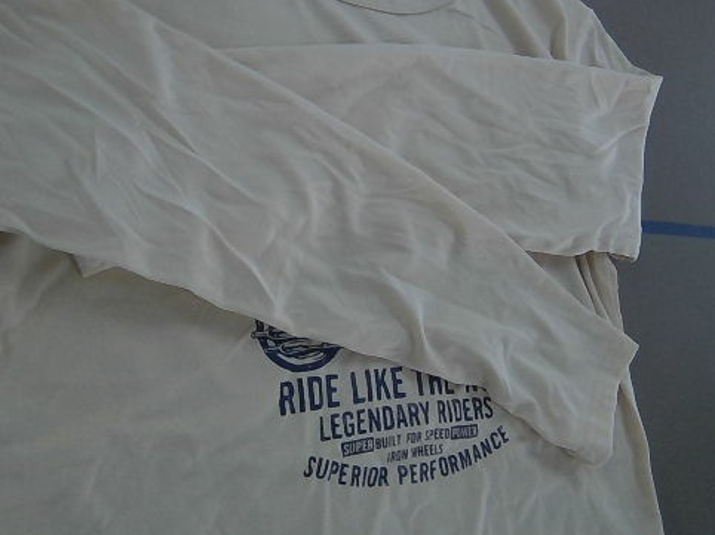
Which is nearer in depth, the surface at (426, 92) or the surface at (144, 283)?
surface at (144, 283)

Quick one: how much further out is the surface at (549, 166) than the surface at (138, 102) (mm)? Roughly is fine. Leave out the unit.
120

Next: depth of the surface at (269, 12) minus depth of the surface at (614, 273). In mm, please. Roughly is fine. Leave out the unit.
-80

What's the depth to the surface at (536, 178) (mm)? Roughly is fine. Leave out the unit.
448

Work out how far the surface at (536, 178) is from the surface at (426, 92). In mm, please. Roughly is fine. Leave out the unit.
94

